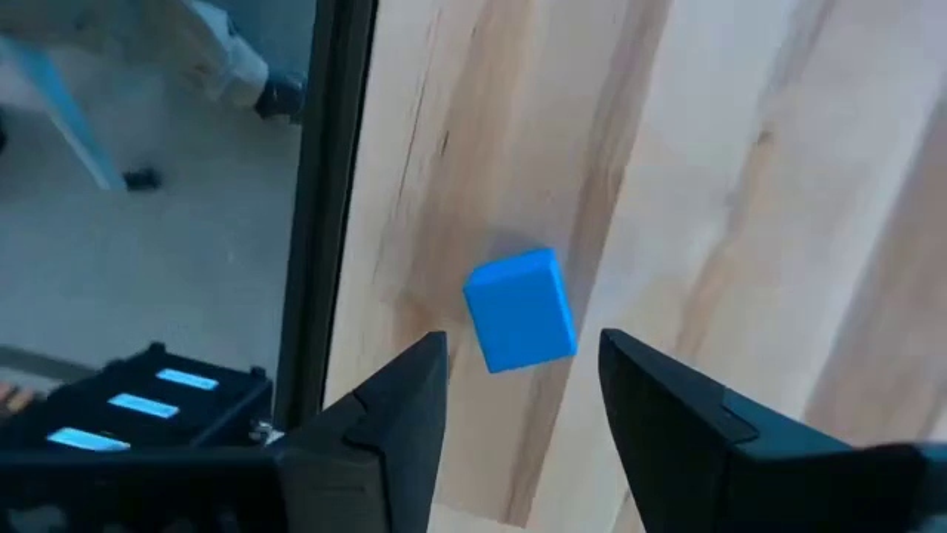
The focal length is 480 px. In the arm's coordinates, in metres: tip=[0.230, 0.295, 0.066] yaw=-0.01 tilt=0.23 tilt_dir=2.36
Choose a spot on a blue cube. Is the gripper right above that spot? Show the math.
Blue cube: pixel (521, 308)
Where the gripper would land: (539, 299)
Gap right in the image ≈ -0.006 m
Gap up in the image ≈ -0.004 m
Image right, in the arm's axes = (cos(yaw), sin(yaw)) = (cos(-0.01), sin(-0.01)) = (1.000, -0.010)
Image up, in the arm's axes = (-sin(yaw), cos(yaw)) = (0.010, 1.000)
Move = gap right · image right + gap up · image up = -0.006 · (1.000, -0.010) + (-0.004) · (0.010, 1.000) = (-0.006, -0.004) m
Goal = tip + move = (0.230, 0.295) + (-0.006, -0.004) = (0.224, 0.291) m
Length of the move = √((-0.006)² + (-0.004)²) = 0.007 m
Lined up (within 0.02 m)? 0.007 < 0.02, so yes
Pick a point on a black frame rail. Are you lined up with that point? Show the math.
Black frame rail: pixel (333, 222)
Where the gripper would land: (539, 299)
Gap right in the image ≈ -0.082 m
Gap up in the image ≈ 0.019 m
Image right, in the arm's axes = (cos(yaw), sin(yaw)) = (cos(-0.01), sin(-0.01)) = (1.000, -0.010)
Image up, in the arm's axes = (-sin(yaw), cos(yaw)) = (0.010, 1.000)
Move = gap right · image right + gap up · image up = -0.082 · (1.000, -0.010) + 0.019 · (0.010, 1.000) = (-0.082, 0.020) m
Goal = tip + move = (0.230, 0.295) + (-0.082, 0.020) = (0.148, 0.315) m
Length of the move = √((-0.082)² + 0.020²) = 0.084 m
Lined up (within 0.02 m)? 0.084 ≥ 0.02, so no
